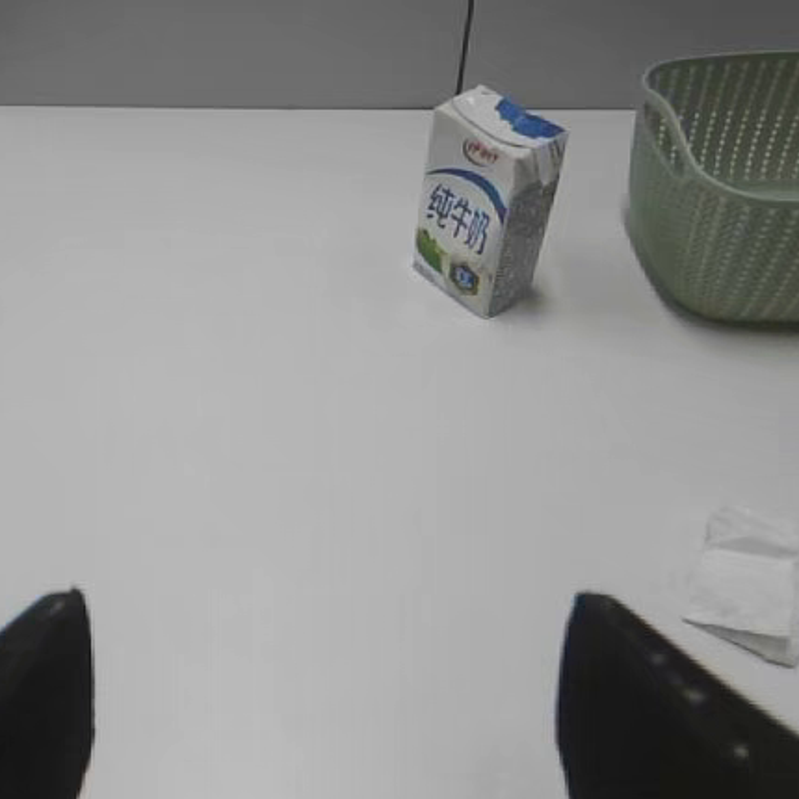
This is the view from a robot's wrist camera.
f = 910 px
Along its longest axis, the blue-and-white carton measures 0.11 m.
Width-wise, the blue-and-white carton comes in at 0.07 m.
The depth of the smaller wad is 0.38 m.
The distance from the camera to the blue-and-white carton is 0.48 m.
